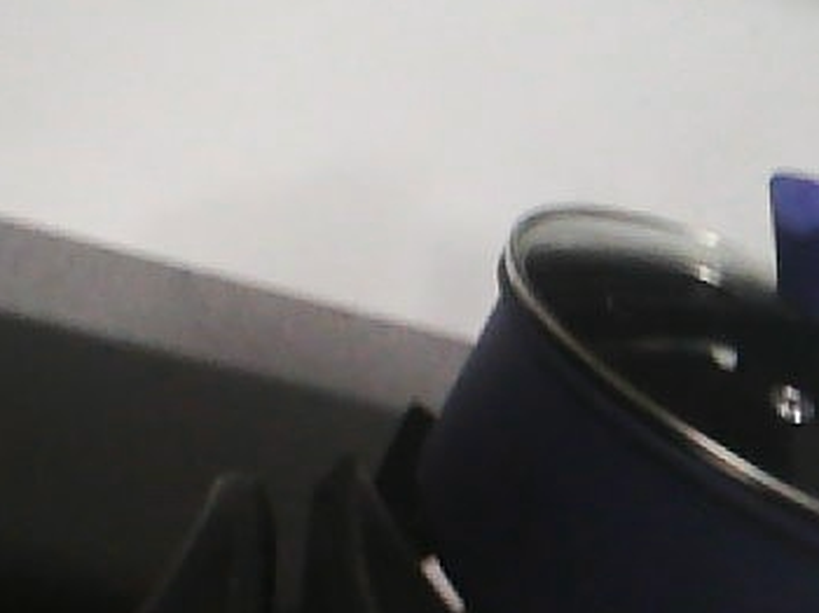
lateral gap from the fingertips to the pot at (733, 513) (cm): 9.2 right
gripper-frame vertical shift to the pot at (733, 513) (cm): 6.7 down
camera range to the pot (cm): 24.0
